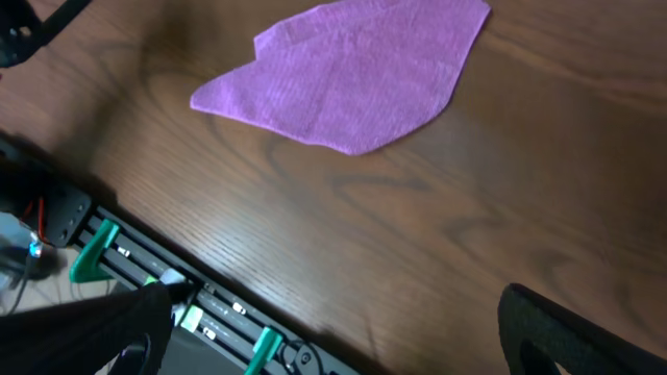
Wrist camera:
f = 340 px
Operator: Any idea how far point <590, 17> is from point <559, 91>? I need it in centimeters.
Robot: 10.0 cm
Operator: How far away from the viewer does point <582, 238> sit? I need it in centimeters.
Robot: 34.5 cm
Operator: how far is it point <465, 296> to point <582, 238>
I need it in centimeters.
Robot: 13.4 cm
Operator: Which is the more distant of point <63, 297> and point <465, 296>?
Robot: Point <63, 297>
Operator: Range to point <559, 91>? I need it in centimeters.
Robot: 37.7 cm
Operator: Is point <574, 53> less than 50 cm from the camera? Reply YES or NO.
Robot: YES
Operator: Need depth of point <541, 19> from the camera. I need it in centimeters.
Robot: 39.6 cm
